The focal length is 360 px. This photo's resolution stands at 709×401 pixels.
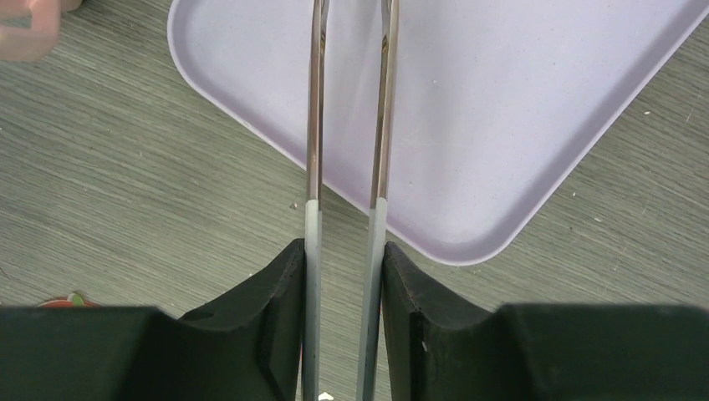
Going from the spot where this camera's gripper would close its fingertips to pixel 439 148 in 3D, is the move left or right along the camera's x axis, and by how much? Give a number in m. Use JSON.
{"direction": "right", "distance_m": 0.053}

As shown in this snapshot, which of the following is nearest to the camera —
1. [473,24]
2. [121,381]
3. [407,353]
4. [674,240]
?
[121,381]

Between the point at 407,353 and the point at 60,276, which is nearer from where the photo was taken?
the point at 407,353

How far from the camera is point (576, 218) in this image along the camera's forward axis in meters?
0.212

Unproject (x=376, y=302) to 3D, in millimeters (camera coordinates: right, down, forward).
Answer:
(10, 36, 134)

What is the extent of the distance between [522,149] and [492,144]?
0.70 inches

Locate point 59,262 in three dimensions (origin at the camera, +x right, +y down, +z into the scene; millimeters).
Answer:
(-185, 37, 228)

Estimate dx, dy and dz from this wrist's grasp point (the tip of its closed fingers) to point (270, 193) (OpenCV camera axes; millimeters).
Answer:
(-44, -25, 66)

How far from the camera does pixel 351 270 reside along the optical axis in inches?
8.77

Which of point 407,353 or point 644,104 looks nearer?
point 407,353

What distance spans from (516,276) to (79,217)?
272mm

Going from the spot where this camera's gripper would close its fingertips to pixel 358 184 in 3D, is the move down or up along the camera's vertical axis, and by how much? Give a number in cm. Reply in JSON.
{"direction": "up", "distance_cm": 3.0}

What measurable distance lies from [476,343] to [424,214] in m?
0.169

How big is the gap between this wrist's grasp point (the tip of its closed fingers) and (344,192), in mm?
57

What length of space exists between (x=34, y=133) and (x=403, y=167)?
219mm

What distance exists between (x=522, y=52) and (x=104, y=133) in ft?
0.792

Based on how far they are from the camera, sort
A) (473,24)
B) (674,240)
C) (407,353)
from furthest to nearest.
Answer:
(674,240) > (473,24) > (407,353)

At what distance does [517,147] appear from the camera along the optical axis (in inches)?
7.99

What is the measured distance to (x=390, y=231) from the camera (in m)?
0.202

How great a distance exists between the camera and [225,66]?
0.652 feet

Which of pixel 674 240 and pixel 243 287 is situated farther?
pixel 674 240

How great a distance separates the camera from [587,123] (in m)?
0.197

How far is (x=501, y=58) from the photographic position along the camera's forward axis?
0.194 m

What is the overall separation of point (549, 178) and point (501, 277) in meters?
0.066

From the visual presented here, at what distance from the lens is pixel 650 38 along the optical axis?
0.621ft

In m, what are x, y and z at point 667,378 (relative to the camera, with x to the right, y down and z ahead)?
(0.027, 0.015, 0.030)

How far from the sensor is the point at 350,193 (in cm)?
20.6
